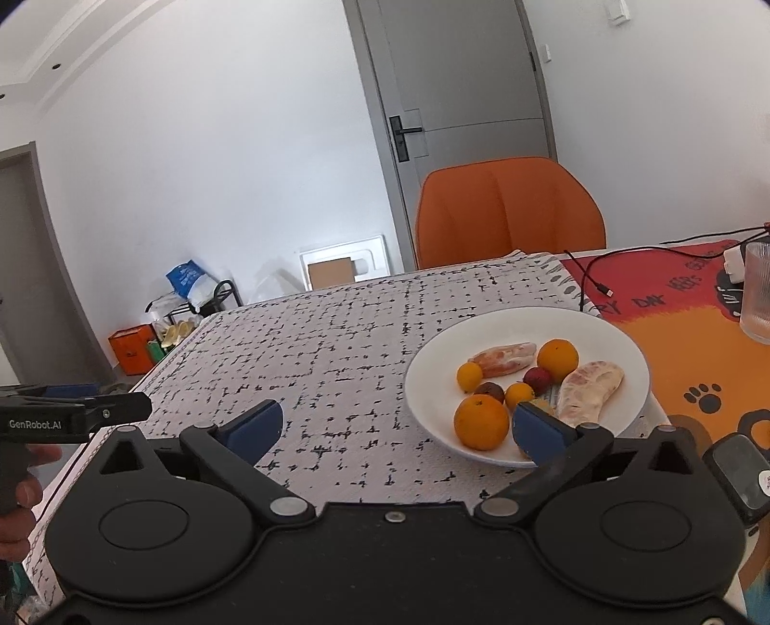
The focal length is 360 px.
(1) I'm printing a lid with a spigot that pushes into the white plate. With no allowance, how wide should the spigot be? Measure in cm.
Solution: 19.0 centimeters
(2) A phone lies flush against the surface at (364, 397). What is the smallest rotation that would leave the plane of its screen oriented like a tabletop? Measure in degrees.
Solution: 0°
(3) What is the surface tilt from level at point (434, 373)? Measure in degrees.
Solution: 40°
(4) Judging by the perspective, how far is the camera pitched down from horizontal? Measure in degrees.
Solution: 25°
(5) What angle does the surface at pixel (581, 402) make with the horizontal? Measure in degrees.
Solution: 8°
